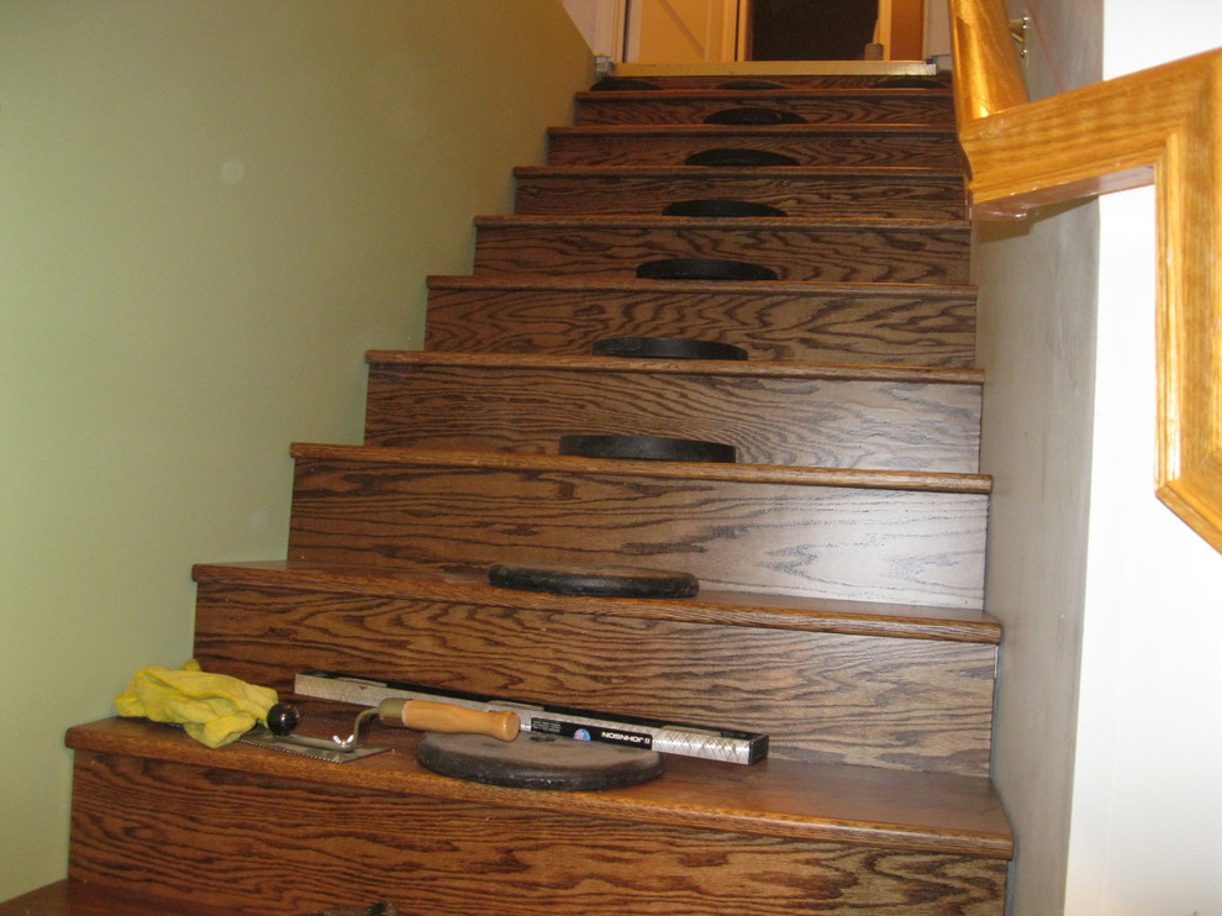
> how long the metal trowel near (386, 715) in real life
About 0.30 meters
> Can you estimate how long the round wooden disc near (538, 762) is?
About 0.25 meters
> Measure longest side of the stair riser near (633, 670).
About 0.92 meters
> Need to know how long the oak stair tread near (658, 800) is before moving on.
About 0.97 meters
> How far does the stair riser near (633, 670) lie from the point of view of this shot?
About 1.99 meters
